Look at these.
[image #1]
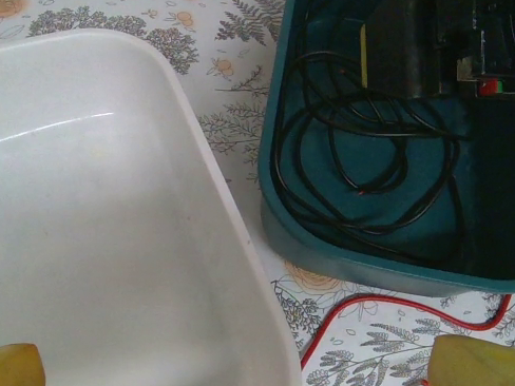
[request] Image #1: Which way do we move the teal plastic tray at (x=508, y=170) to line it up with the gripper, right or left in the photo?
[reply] left
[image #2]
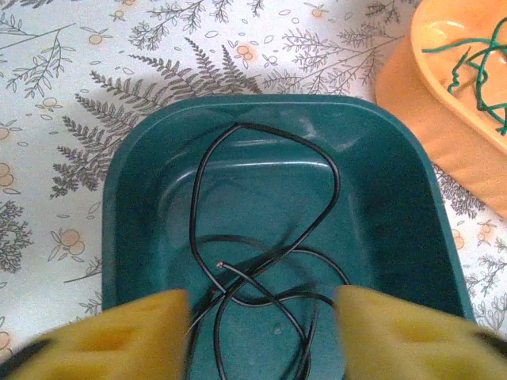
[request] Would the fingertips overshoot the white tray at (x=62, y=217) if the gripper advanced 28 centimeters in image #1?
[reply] yep
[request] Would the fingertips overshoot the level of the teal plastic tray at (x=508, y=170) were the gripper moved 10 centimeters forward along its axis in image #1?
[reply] nope
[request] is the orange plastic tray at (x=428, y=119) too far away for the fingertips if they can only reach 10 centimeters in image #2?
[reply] yep
